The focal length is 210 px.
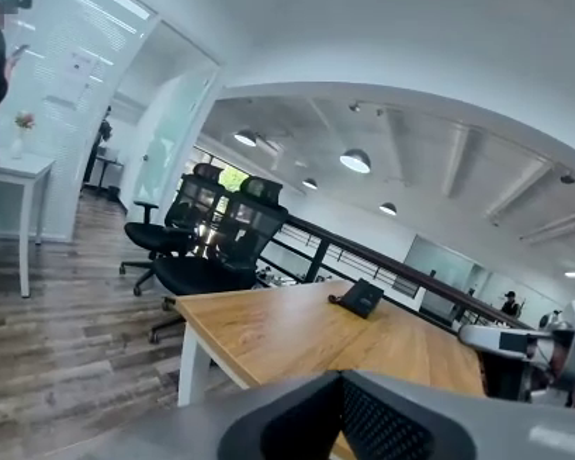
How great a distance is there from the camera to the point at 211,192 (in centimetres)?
192.5

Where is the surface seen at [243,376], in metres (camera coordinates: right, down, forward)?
(-0.083, 0.243, 0.311)

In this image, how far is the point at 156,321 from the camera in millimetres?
1317

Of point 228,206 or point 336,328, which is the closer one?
point 336,328

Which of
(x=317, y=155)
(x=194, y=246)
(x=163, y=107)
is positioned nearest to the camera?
(x=194, y=246)

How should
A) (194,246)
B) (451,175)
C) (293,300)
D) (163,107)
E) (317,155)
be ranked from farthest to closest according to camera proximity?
(317,155), (451,175), (163,107), (194,246), (293,300)

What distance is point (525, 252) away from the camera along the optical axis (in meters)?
3.282

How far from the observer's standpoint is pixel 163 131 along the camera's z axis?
270.7cm

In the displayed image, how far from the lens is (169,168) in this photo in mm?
2408

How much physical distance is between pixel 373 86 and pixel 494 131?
904mm

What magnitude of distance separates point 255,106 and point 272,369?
5.521m

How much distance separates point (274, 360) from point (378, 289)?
1.983 ft

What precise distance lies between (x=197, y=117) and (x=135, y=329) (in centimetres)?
227.9

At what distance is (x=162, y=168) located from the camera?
2.512 meters

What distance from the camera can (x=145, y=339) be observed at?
111.0 cm

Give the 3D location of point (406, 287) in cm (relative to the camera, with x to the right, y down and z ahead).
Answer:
(323.6, 152.8, 502.4)

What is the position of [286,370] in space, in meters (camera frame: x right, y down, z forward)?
(-0.011, 0.260, 0.346)

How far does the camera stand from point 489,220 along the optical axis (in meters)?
3.981

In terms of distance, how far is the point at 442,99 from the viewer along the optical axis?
107.4 cm

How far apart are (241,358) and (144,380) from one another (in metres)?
0.959

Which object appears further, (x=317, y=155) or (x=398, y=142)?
(x=317, y=155)

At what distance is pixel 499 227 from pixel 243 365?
643.2 centimetres
